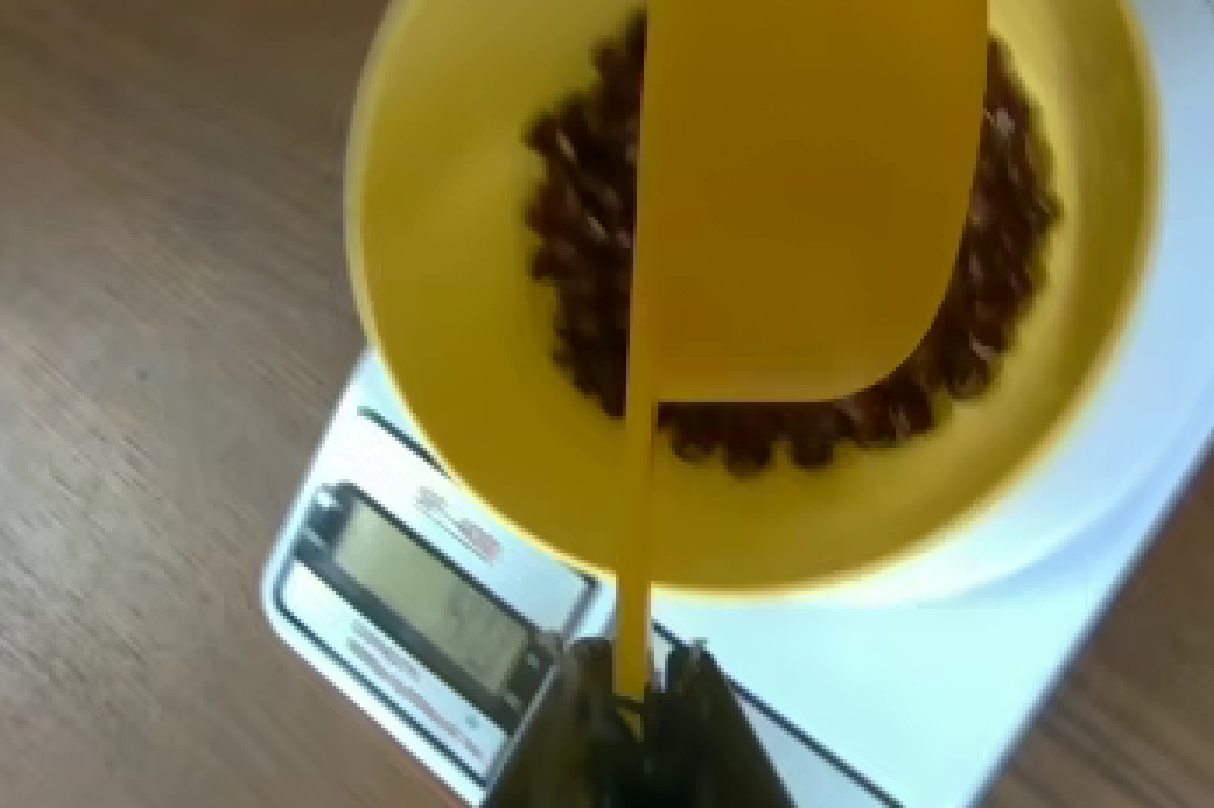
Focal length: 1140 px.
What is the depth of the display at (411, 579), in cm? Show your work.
Physical size ≈ 4.9 cm
Edge pixels: (346, 525), (513, 664)
Apparent size = √((513 - 346)² + (664 - 525)²) = 217 px
Distance = focal length × physical size / apparent size = 1140 × 4.9 / 217 = 25.7 cm
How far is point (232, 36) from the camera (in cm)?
30.2
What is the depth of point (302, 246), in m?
0.288
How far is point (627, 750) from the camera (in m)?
0.075
